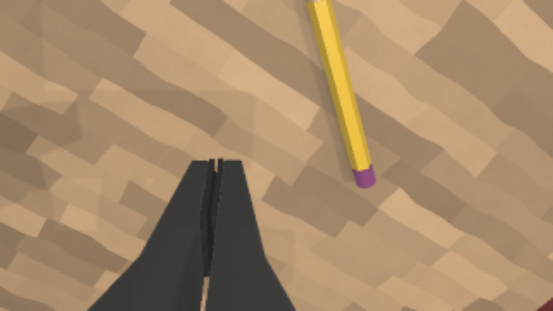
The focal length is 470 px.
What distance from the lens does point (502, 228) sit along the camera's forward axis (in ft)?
0.803

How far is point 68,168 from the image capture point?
210 mm

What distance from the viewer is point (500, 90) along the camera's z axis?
20.5 cm

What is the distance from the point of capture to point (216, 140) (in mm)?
208

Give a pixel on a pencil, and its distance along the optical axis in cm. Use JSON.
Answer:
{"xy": [339, 78], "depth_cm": 18.8}

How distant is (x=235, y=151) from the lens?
0.212m

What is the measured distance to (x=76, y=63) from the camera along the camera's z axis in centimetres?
18.5
